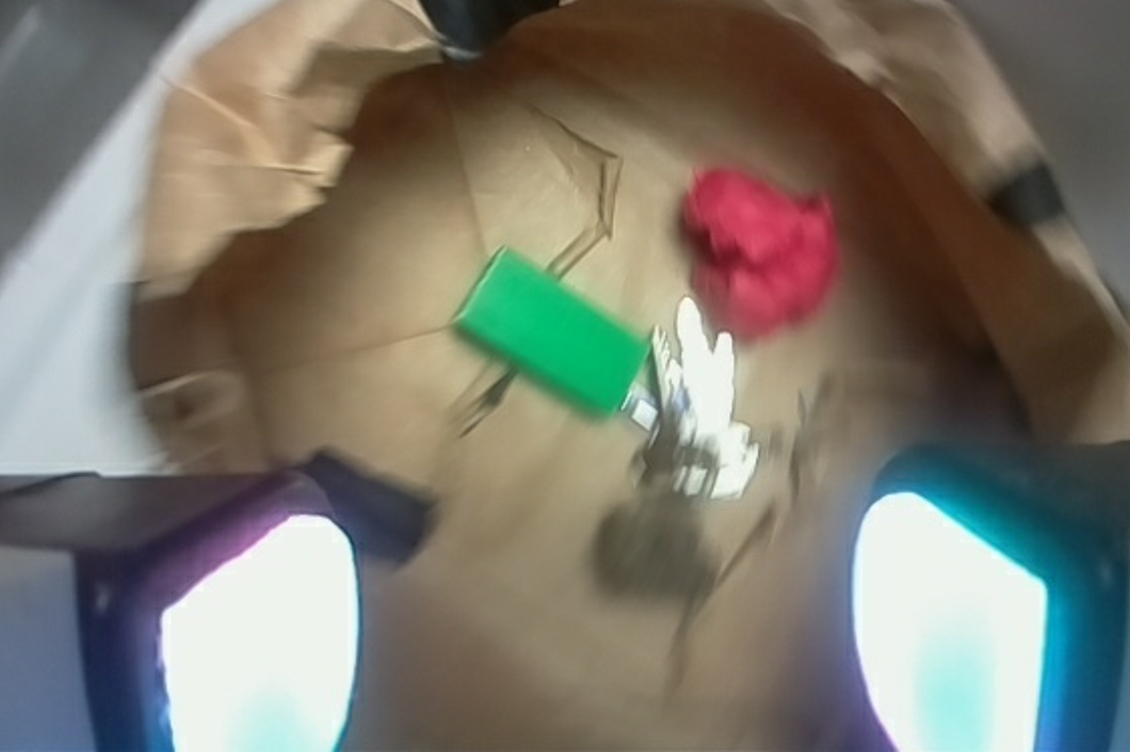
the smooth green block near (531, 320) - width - 0.03 m
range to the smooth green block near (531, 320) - 0.22 m
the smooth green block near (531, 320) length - 0.06 m
